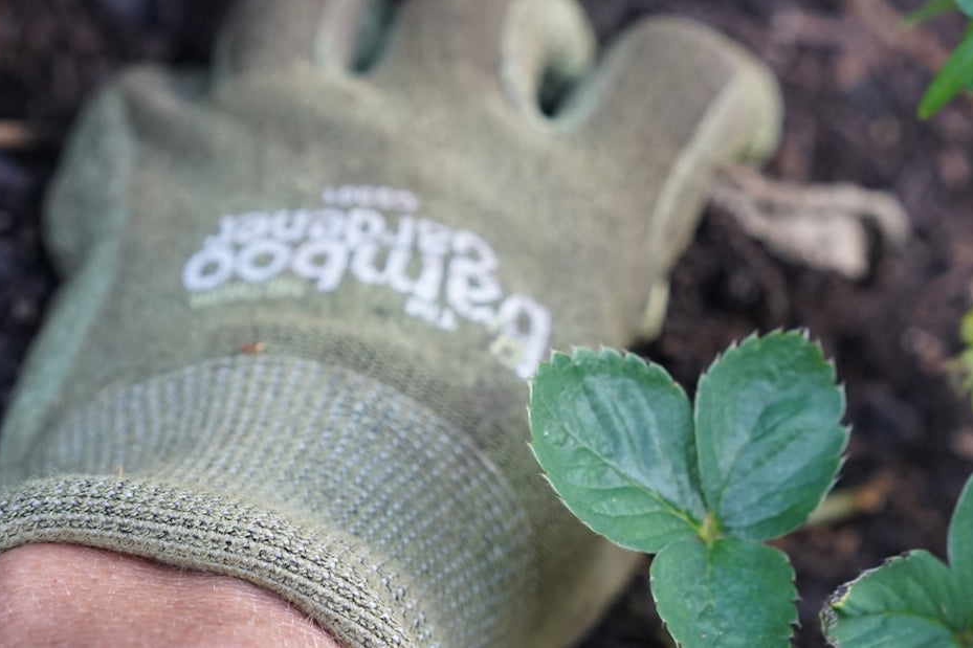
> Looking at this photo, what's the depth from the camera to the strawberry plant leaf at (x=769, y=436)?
around 331 millimeters
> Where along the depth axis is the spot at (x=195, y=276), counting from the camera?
around 375 millimeters
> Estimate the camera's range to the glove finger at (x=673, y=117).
around 414 millimeters
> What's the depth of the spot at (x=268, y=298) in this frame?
around 366 millimeters
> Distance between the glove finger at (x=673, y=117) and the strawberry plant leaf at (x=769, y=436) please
around 101 millimeters
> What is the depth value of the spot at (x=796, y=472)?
around 329 millimeters
